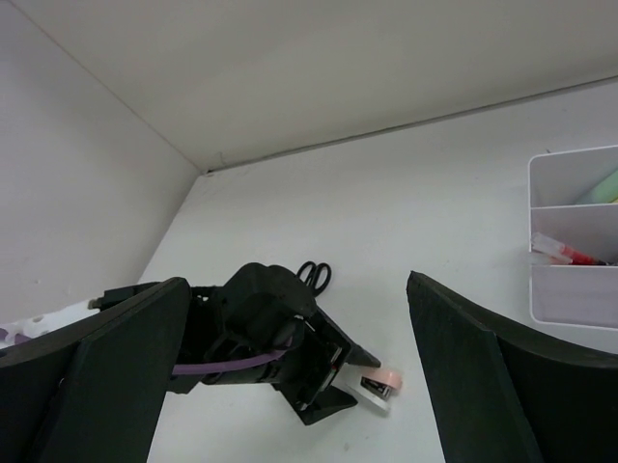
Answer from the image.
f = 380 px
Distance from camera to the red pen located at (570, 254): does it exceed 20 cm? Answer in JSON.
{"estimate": true}
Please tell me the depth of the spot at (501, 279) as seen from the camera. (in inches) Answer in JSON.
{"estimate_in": 17.8}
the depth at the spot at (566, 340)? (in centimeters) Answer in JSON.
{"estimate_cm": 34.6}
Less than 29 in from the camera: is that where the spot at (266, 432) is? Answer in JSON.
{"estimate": true}
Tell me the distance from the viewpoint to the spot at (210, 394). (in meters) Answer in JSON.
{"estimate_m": 0.583}
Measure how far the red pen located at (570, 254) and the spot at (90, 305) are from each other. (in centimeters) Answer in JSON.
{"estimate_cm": 40.5}
